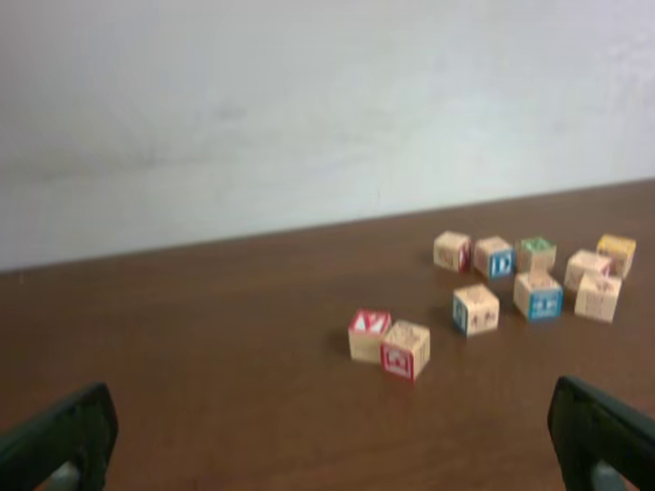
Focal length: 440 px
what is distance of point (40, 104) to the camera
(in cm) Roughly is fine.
54 centimeters.
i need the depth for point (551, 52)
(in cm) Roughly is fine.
57 centimeters.
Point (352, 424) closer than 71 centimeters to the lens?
Yep.
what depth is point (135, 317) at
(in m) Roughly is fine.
0.48 meters.
